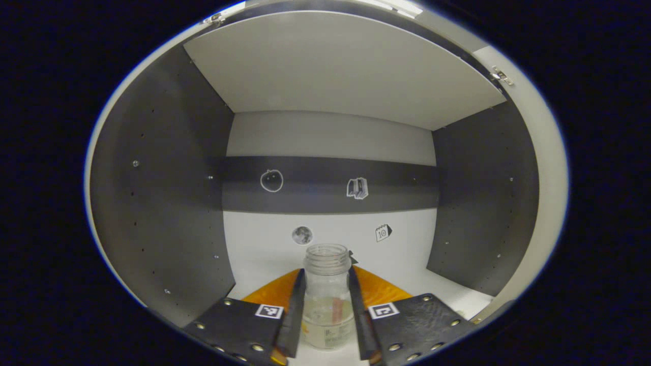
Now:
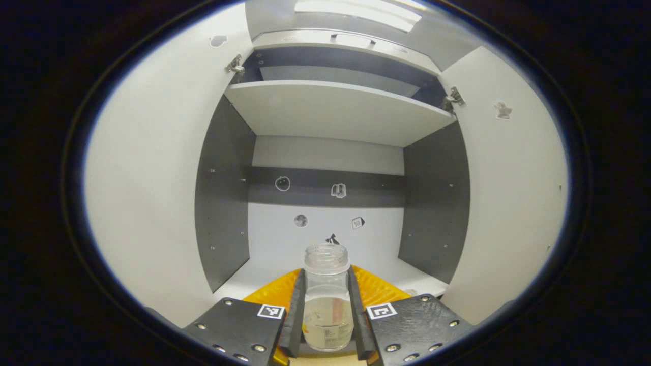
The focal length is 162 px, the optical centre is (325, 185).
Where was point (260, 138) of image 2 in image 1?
[239, 116]
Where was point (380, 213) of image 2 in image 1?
[411, 217]
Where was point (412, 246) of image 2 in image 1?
[449, 256]
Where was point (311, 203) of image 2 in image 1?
[317, 209]
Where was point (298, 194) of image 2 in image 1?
[297, 197]
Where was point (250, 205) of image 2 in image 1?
[226, 215]
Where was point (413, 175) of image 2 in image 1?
[447, 165]
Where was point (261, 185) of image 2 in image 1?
[240, 184]
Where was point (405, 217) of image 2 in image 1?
[438, 220]
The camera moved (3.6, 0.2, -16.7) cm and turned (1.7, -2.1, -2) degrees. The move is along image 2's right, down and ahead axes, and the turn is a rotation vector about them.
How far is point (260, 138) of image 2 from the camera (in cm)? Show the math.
Same point in image 1: (239, 116)
Lens distortion: too large to triangulate
Depth ≈ 47.7 cm
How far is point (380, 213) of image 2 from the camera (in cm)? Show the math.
Same point in image 1: (411, 217)
Lens distortion: too large to triangulate
Depth ≈ 51.0 cm
